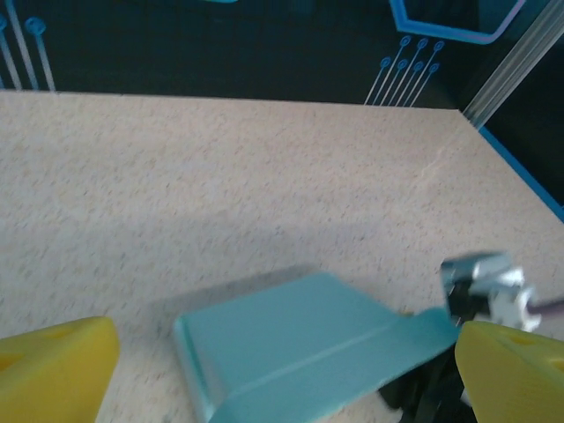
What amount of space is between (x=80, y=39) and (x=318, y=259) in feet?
1.292

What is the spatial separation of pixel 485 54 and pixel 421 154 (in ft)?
0.805

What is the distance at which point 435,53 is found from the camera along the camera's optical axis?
1.964ft

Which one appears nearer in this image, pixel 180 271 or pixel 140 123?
pixel 180 271

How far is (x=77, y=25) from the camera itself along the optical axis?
1.326 feet

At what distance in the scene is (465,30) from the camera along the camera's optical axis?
579 millimetres

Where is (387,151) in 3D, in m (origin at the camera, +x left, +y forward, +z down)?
(-0.174, 0.567, -0.099)

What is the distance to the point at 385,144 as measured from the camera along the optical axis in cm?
57.8

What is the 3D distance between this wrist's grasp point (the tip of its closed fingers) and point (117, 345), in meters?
0.048

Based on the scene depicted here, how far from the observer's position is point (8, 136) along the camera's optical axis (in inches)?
15.38

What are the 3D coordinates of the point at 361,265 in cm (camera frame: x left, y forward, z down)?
(-9.4, 40.5, 6.5)

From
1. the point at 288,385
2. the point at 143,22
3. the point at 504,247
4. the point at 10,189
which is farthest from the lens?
the point at 504,247

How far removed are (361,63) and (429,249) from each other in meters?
0.326

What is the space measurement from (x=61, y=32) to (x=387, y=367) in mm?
491

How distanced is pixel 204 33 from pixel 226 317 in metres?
0.376

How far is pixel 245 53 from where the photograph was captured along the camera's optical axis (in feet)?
1.622

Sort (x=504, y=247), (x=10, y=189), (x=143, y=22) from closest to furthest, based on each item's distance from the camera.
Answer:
(x=10, y=189)
(x=143, y=22)
(x=504, y=247)

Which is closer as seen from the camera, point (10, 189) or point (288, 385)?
point (288, 385)

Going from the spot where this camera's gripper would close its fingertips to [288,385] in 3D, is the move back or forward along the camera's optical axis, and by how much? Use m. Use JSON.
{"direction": "forward", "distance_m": 0.101}

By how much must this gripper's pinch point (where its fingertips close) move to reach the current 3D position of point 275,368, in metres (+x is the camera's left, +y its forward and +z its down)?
(0.005, 0.115, 0.062)

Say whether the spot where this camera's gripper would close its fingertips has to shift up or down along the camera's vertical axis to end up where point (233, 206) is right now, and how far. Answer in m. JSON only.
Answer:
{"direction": "up", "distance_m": 0.039}

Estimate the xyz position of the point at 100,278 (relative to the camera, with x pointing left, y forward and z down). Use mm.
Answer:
(168, 317, 62)

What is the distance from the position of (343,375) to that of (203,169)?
31.1 centimetres

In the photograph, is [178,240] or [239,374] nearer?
[239,374]

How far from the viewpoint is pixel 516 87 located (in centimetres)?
66.8

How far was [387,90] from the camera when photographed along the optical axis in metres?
0.632

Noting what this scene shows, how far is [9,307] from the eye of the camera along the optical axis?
282mm
